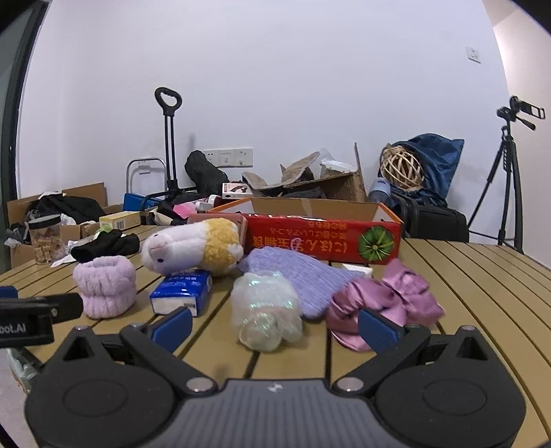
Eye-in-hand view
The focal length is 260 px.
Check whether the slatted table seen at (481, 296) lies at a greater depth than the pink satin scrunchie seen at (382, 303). Yes
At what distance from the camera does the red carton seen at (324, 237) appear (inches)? 15.7 inches
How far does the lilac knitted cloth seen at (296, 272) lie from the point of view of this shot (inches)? 11.2 inches
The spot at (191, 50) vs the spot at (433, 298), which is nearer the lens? The spot at (433, 298)
